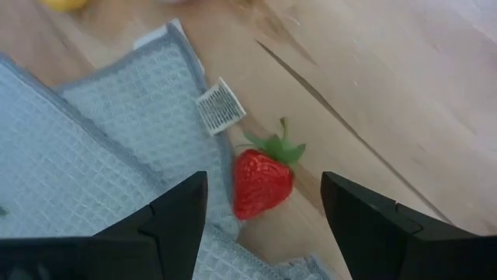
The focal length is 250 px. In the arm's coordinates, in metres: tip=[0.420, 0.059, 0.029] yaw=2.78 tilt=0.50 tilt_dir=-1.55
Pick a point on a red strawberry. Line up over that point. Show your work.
Red strawberry: pixel (262, 180)
Spot straight below the gripper: (273, 181)
Gap right in the picture ≈ -0.005 m
Gap up in the picture ≈ 0.000 m
Picture right, in the arm's axes = (cos(yaw), sin(yaw)) = (cos(2.78), sin(2.78)) = (-0.935, 0.354)
Picture up, in the arm's axes = (-sin(yaw), cos(yaw)) = (-0.354, -0.935)
Move = gap right · picture right + gap up · picture up = -0.005 · (-0.935, 0.354) + 0.000 · (-0.354, -0.935) = (0.005, -0.002) m
Goal = tip + move = (0.420, 0.059) + (0.005, -0.002) = (0.425, 0.057) m
Distance to move = √(0.005² + (-0.002)²) = 0.005 m
Lined up before moving (within 0.02 m)? 0.005 < 0.02, so yes
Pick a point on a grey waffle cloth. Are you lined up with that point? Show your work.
Grey waffle cloth: pixel (92, 148)
Spot straight below the gripper: (273, 181)
Gap right in the picture ≈ -0.115 m
Gap up in the picture ≈ 0.018 m
Picture right, in the arm's axes = (cos(yaw), sin(yaw)) = (cos(2.78), sin(2.78)) = (-0.935, 0.354)
Picture up, in the arm's axes = (-sin(yaw), cos(yaw)) = (-0.354, -0.935)
Move = gap right · picture right + gap up · picture up = -0.115 · (-0.935, 0.354) + 0.018 · (-0.354, -0.935) = (0.101, -0.058) m
Goal = tip + move = (0.420, 0.059) + (0.101, -0.058) = (0.521, 0.001) m
Distance to move = √(0.101² + (-0.058)²) = 0.116 m
Lined up (within 0.02 m)? 0.116 ≥ 0.02, so no
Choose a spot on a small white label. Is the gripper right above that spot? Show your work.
Small white label: pixel (219, 106)
Spot straight below the gripper: (273, 181)
Gap right in the picture ≈ -0.032 m
Gap up in the picture ≈ 0.040 m
Picture right, in the arm's axes = (cos(yaw), sin(yaw)) = (cos(2.78), sin(2.78)) = (-0.935, 0.354)
Picture up, in the arm's axes = (-sin(yaw), cos(yaw)) = (-0.354, -0.935)
Move = gap right · picture right + gap up · picture up = -0.032 · (-0.935, 0.354) + 0.040 · (-0.354, -0.935) = (0.016, -0.049) m
Goal = tip + move = (0.420, 0.059) + (0.016, -0.049) = (0.436, 0.010) m
Distance to move = √(0.016² + (-0.049)²) = 0.052 m
Lined up (within 0.02 m)? 0.052 ≥ 0.02, so no
